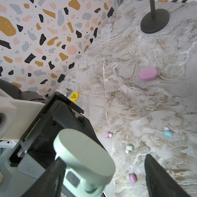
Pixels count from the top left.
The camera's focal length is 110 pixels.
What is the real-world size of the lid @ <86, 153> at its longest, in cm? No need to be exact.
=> About 5 cm
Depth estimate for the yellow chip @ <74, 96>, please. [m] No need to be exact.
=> About 0.55 m
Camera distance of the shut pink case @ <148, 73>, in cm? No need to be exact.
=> About 39 cm
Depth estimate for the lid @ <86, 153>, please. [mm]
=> About 90 mm
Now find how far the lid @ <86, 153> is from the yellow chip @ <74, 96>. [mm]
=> About 483 mm
